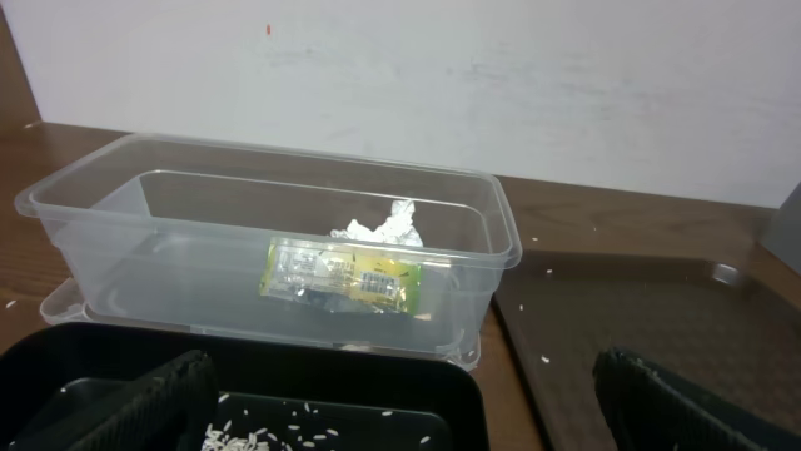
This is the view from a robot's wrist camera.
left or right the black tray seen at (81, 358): left
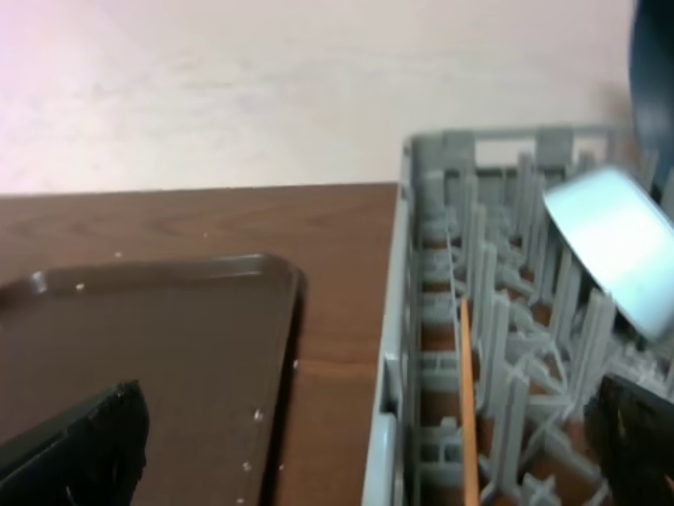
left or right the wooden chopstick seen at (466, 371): right
